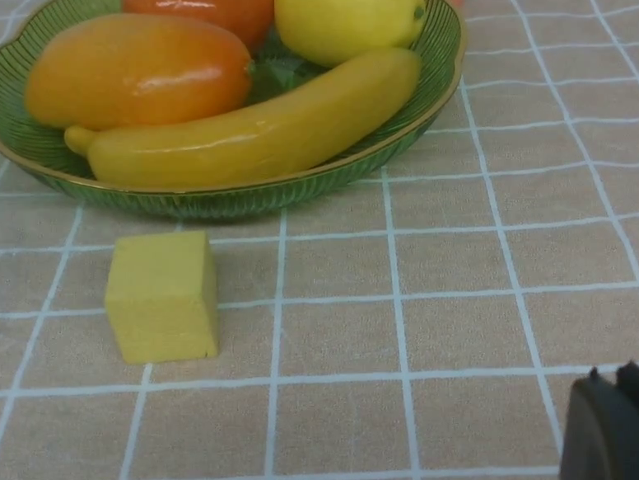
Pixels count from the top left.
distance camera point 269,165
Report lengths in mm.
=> 334 millimeters
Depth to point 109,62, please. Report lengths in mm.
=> 342 millimeters
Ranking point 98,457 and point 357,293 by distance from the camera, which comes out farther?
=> point 357,293
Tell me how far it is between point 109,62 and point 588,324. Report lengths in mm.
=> 235 millimeters
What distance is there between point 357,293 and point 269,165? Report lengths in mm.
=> 72 millimeters
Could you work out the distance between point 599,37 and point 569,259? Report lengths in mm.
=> 204 millimeters
